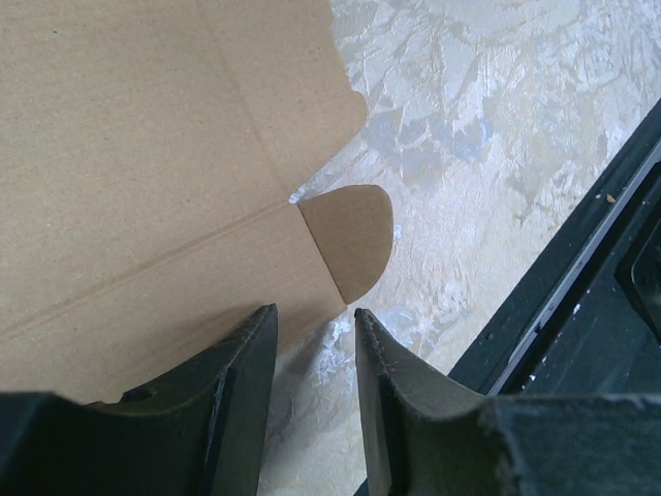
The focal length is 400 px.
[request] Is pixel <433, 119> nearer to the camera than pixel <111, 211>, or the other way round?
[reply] pixel <111, 211>
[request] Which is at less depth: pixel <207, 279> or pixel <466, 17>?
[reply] pixel <207, 279>
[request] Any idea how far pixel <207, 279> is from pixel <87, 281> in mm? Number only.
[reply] 37
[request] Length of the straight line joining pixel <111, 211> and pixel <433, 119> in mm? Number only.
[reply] 151
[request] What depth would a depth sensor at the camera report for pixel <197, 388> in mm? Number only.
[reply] 78
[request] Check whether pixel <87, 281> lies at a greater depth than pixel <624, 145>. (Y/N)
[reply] N
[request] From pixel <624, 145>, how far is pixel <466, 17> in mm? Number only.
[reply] 165
